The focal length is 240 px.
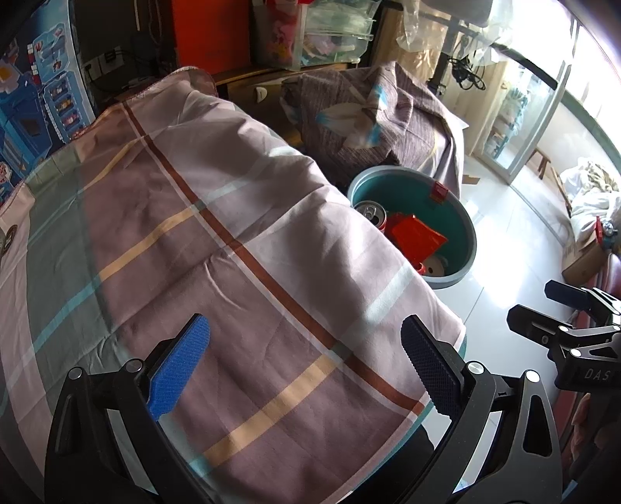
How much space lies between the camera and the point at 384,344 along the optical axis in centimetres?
16.9

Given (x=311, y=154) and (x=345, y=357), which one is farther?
(x=311, y=154)

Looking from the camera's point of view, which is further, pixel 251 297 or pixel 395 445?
pixel 251 297

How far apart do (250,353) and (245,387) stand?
0.090ft

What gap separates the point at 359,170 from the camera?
0.406 m

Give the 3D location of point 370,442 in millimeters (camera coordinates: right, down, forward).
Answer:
(48, 137, 125)

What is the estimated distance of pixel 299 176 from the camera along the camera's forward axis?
0.793 ft

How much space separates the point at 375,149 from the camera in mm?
377

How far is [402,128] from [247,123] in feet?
0.920

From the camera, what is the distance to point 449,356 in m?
0.072

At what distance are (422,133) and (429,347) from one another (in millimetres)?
480

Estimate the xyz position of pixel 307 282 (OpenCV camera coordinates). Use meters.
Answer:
(0.003, 0.025, 0.196)

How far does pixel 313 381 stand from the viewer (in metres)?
0.158

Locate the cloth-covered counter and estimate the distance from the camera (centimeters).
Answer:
(217, 240), 21.5 centimeters

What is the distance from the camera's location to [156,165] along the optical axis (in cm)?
27.4

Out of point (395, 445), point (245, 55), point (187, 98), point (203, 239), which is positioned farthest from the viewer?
point (245, 55)

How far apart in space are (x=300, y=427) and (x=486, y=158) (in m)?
1.857

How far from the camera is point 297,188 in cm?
23.6
